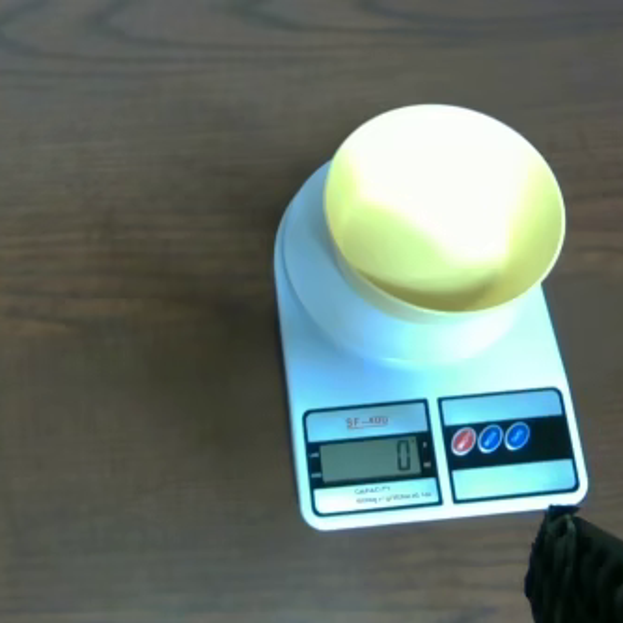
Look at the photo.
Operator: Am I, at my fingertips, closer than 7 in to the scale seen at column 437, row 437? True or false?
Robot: false
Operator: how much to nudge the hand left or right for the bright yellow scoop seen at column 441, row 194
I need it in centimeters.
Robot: 10.7 cm to the right
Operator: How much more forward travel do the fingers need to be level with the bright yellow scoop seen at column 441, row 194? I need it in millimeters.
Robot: around 270 mm
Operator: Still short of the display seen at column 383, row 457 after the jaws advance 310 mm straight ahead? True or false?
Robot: false
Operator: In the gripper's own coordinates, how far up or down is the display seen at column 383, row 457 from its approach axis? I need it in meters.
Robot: 0.127 m down
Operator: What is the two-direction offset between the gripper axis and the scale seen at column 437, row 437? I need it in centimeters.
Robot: 10.0 cm to the right, 11.8 cm down
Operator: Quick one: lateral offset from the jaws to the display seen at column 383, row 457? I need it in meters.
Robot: 0.071 m to the right
